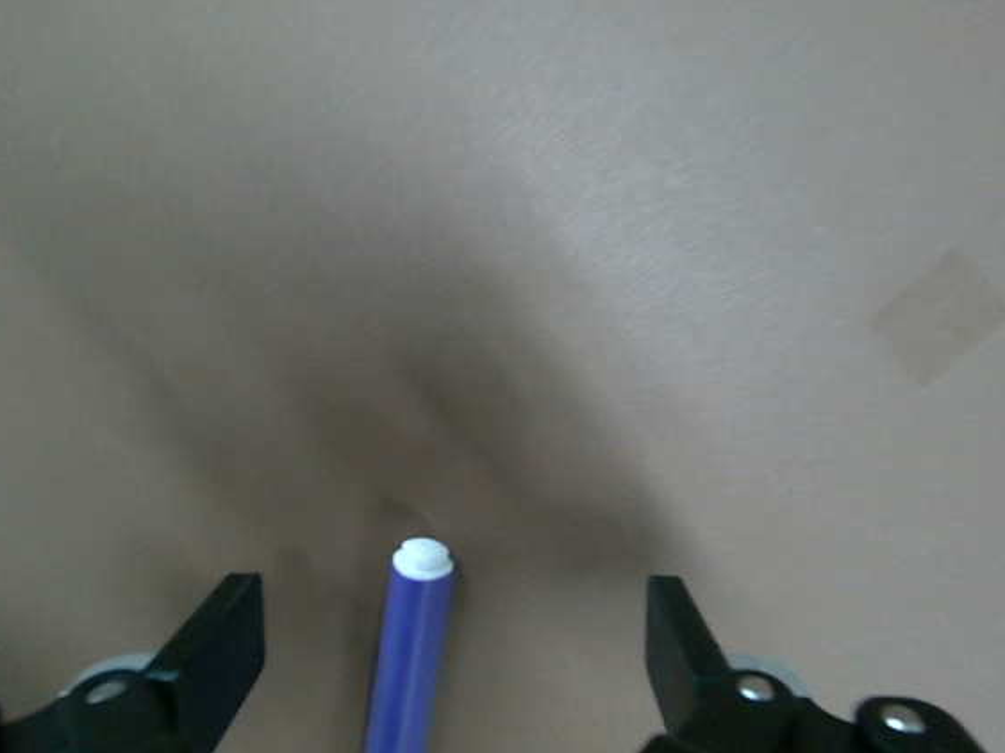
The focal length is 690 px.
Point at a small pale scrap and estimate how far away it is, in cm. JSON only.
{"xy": [946, 313], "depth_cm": 17.2}
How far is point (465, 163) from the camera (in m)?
0.168
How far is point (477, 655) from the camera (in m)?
0.184
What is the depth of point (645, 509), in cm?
17.8
